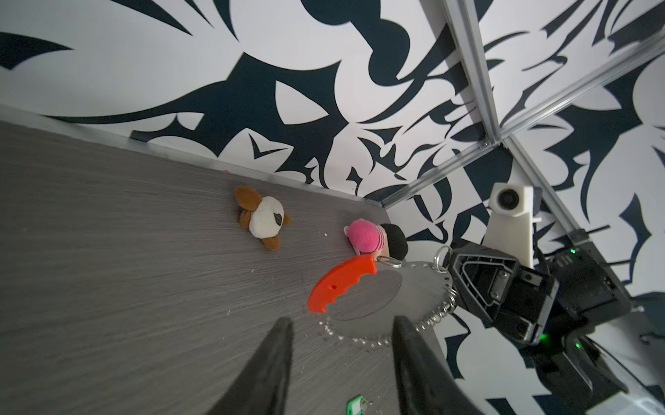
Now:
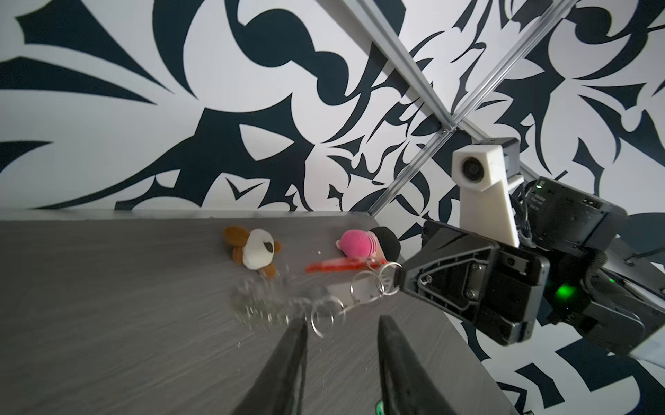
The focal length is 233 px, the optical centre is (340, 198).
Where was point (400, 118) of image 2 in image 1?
[445, 118]
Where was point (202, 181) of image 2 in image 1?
[224, 131]
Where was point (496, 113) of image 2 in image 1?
[549, 140]
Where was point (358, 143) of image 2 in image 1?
[393, 132]
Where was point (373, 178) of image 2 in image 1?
[397, 172]
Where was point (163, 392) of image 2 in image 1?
[144, 344]
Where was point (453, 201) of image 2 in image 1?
[473, 218]
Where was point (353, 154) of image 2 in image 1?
[385, 142]
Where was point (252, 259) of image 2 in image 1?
[258, 227]
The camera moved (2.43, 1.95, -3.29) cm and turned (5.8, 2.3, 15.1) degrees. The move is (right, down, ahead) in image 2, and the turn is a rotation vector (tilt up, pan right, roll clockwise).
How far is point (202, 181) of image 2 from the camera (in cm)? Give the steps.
Match in image 1: (224, 131)
Lens distortion: small
With the camera's turn undone = (224, 131) rotated by (-5.8, -2.3, -15.1) degrees = (204, 188)
Shift in y = 188 - 181 = 7 px, too small to triangulate
Depth ≈ 41.6 cm
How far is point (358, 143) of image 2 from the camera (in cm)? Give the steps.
Match in image 1: (393, 132)
Lens distortion: small
With the camera's turn undone = (393, 132) rotated by (-5.8, -2.3, -15.1) degrees = (367, 147)
Shift in x = 367 - 358 = 9 px, too small to triangulate
Depth ≈ 61.6 cm
